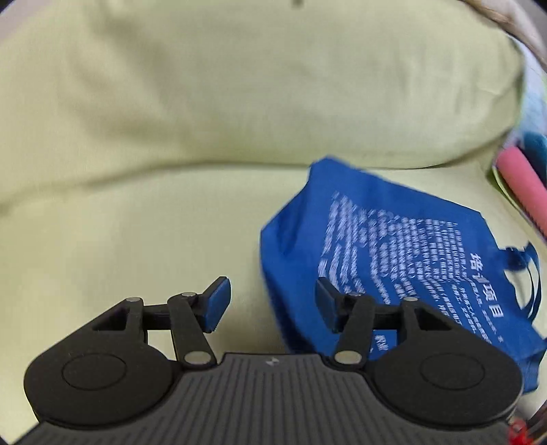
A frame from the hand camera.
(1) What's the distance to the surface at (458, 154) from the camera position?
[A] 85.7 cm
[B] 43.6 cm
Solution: B
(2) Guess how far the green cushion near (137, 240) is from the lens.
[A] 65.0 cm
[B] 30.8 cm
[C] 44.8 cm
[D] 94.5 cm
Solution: B
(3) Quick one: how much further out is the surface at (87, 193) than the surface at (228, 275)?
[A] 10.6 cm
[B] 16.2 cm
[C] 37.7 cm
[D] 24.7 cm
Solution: A
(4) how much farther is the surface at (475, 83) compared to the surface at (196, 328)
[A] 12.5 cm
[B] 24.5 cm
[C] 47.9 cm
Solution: B
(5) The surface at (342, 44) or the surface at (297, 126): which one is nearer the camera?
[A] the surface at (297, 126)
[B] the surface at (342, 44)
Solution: B
